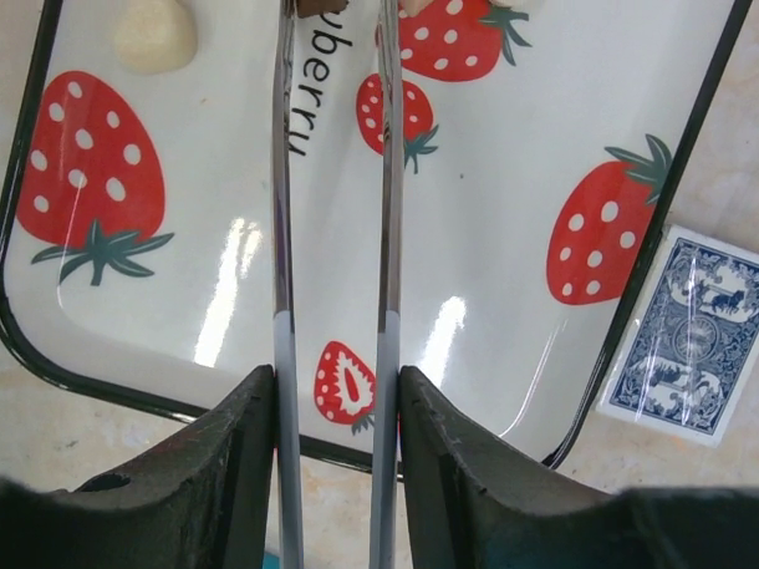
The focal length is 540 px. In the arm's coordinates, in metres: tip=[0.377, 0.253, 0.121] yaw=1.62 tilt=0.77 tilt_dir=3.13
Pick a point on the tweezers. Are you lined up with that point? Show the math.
Tweezers: at (385, 442)
Where the gripper would land if it went straight down: (331, 325)
Error right in the image ≈ 0.011 m
Error up in the image ≈ -0.015 m
Image right, in the arm's axes = (cos(yaw), sin(yaw)) = (cos(1.62), sin(1.62)) = (-0.049, 0.999)
Image up, in the arm's axes = (-sin(yaw), cos(yaw)) = (-0.999, -0.049)
Move = error right × image right + error up × image up = 0.011 × (-0.049, 0.999) + (-0.015) × (-0.999, -0.049) = (0.014, 0.012) m
Target = tip + move = (0.377, 0.253) + (0.014, 0.012) = (0.391, 0.265) m
Length of the move = √(0.014² + 0.012²) = 0.018 m
Lined up (within 0.02 m)? 0.018 < 0.02, so yes
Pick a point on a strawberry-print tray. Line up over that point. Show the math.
Strawberry-print tray: at (560, 90)
Where the gripper would land if it went straight down: (331, 325)
Error right in the image ≈ 0.099 m
Error up in the image ≈ 0.104 m
Image right, in the arm's axes = (cos(yaw), sin(yaw)) = (cos(1.62), sin(1.62)) = (-0.049, 0.999)
Image up, in the arm's axes = (-sin(yaw), cos(yaw)) = (-0.999, -0.049)
Move = error right × image right + error up × image up = 0.099 × (-0.049, 0.999) + 0.104 × (-0.999, -0.049) = (-0.109, 0.094) m
Target = tip + move = (0.377, 0.253) + (-0.109, 0.094) = (0.268, 0.347) m
Length of the move = √((-0.109)² + 0.094²) = 0.144 m
Lined up before the move (within 0.02 m)? 0.144 ≥ 0.02, so no
